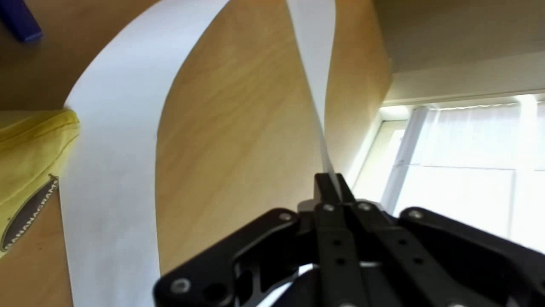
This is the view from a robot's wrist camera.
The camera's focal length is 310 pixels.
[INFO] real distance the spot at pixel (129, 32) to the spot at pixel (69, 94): 8 centimetres
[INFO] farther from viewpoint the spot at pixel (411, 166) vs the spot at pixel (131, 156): the spot at pixel (411, 166)
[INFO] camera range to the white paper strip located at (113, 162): 27 centimetres
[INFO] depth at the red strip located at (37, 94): not in this picture
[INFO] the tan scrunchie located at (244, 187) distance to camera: no tan scrunchie in view
